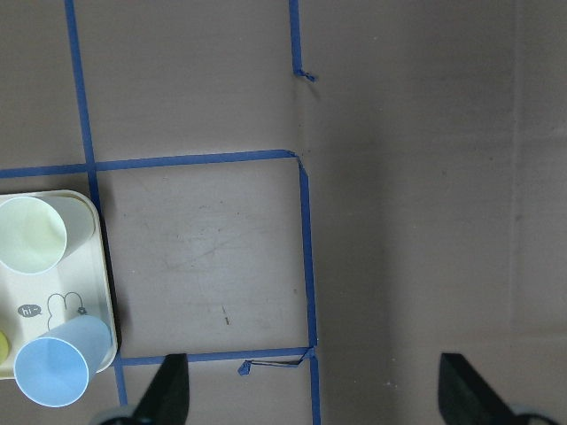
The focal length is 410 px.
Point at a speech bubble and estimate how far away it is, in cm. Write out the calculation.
Location: (28, 310)
Endpoints: (18, 311), (41, 311)
Span in the image = 41 - 18 = 23 px
Real span ≈ 2.8 cm
Distance from the camera = focal length × real span / span in the image = 410 × 2.8 / 23 = 49.9 cm
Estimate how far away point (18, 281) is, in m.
0.49
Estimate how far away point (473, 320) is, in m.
0.49
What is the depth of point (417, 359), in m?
0.50
